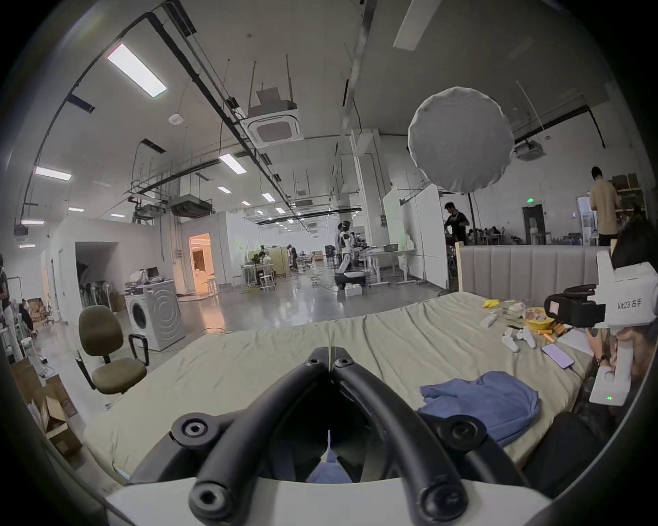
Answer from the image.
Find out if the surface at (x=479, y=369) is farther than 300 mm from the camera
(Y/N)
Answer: Y
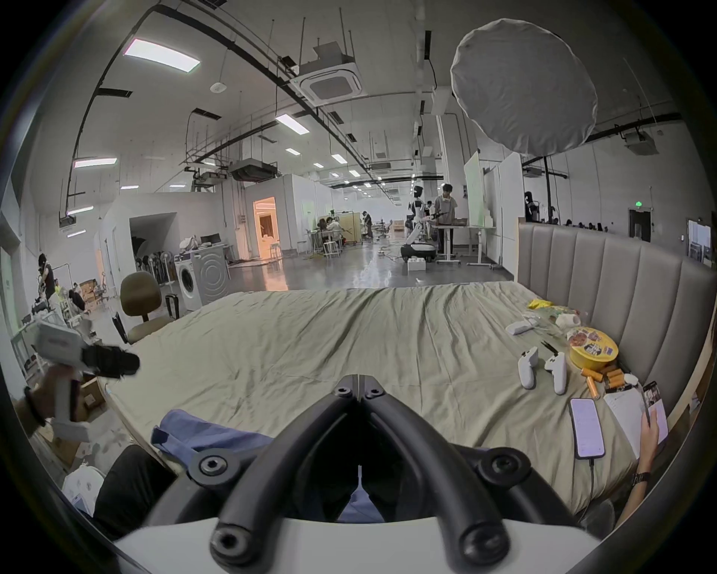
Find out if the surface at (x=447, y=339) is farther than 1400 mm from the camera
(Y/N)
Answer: N
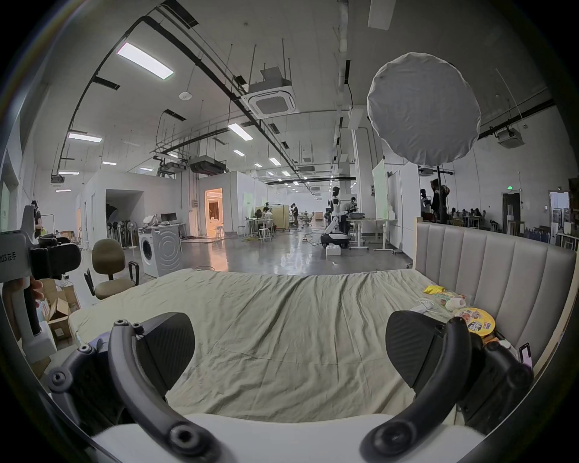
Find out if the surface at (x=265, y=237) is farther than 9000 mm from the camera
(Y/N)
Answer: N
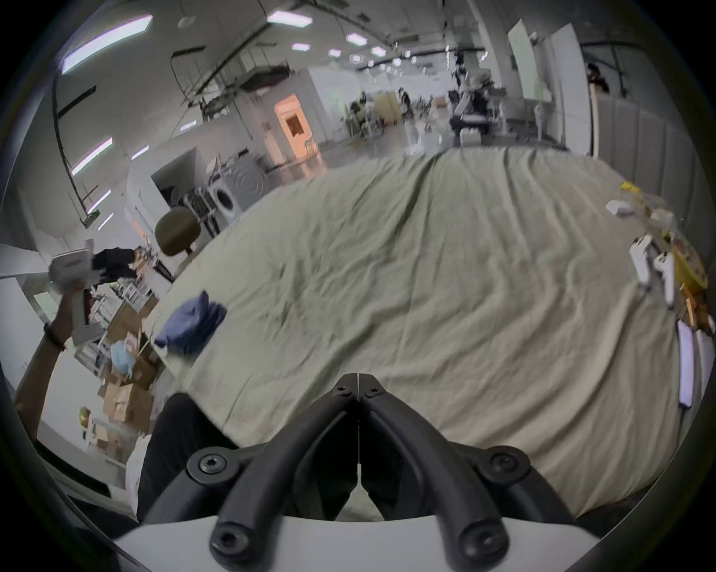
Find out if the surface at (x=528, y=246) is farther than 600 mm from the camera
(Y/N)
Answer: N
